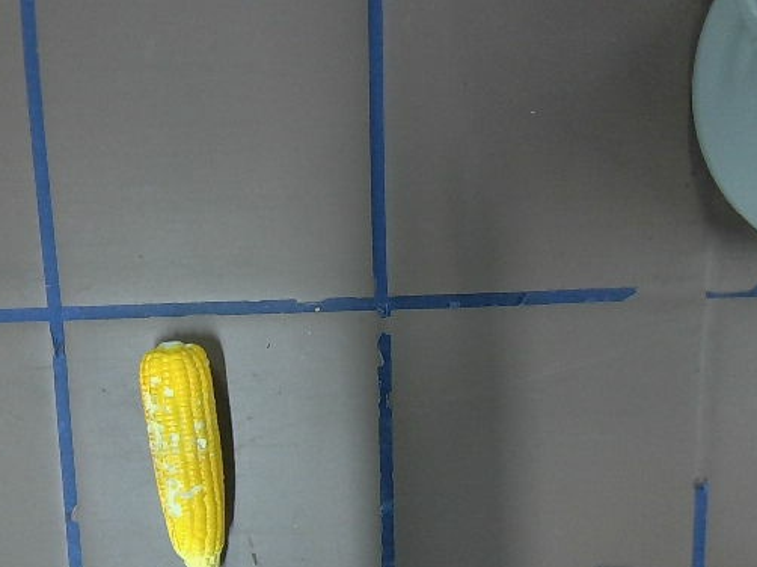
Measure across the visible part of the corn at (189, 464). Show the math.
Physical size ≈ 4.7 cm
Edge pixels: (153, 471), (220, 460)
Size in pixels = √((220 − 153)² + (471 − 460)²) = 68 px
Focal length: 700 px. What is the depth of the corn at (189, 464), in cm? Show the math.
Depth = focal length × physical size / size in pixels = 700 × 4.7 / 68 = 48.4 cm
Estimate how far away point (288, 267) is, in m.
0.509
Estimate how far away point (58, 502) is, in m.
0.534
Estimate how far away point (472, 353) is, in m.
0.518
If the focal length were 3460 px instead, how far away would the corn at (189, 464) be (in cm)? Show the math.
Depth = focal length × physical size / size in pixels = 3460 × 4.7 / 68 = 239.1 cm
